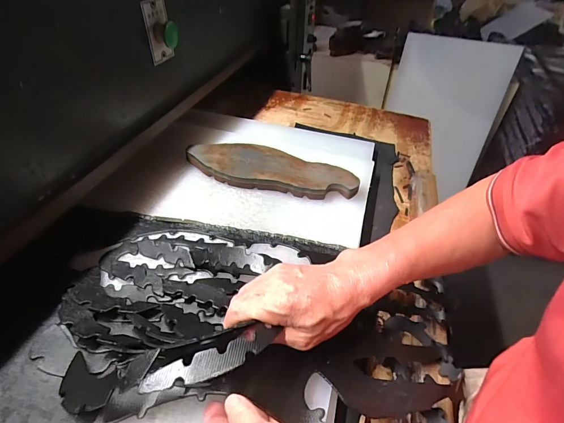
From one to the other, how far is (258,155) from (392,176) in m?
0.276

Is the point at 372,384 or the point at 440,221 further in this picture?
the point at 440,221

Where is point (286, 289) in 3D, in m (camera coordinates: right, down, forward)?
(0.004, 0.072, 0.308)

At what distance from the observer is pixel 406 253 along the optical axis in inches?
13.62

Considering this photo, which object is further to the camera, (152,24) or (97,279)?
(152,24)

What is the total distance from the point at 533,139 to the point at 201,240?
1.467 m

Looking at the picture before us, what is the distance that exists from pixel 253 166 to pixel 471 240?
1.133 ft

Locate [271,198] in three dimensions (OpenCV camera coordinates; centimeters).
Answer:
(-1.7, -2.2, 54.8)

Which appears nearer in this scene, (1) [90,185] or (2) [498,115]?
(1) [90,185]

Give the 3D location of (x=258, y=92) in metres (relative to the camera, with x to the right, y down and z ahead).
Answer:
(-0.062, -0.316, 0.896)

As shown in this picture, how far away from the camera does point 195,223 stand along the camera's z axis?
0.485 metres

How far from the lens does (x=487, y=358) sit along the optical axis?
560 mm

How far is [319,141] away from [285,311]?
47.1 cm

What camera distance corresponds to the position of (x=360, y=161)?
0.651 meters

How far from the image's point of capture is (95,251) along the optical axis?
442 mm

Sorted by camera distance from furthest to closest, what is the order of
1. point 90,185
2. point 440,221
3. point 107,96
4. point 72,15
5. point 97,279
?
point 107,96
point 72,15
point 90,185
point 97,279
point 440,221

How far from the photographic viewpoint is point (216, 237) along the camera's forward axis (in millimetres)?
468

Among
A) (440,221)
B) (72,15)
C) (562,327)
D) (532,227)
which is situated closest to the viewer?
(562,327)

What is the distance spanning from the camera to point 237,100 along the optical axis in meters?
0.890

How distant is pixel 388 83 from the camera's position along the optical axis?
65.47 inches

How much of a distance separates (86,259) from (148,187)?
0.565 feet

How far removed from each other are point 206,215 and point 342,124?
0.470m

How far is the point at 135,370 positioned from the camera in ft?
1.059
